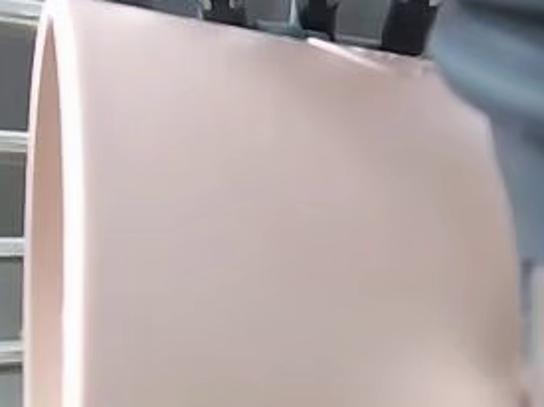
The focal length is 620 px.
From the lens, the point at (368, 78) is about 12 cm away.
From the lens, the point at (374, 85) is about 12 cm away.
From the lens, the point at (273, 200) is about 10 cm away.
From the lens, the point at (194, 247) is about 9 cm away.
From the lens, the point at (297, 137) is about 10 cm away.
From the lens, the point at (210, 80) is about 10 cm away.
